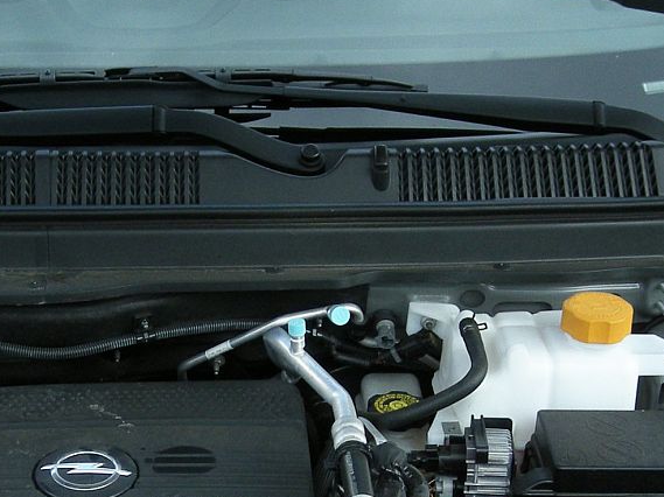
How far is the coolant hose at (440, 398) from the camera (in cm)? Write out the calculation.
Endpoints: (480, 330), (381, 431)
True size ≈ 12.7 cm
Apparent size = sqrt((480 - 381)^2 + (431 - 330)^2) = 141 px
Focal length ≈ 1770 px
Distance from the camera = focal length * true size / apparent size = 1770 * 12.7 / 141 = 159.4 cm
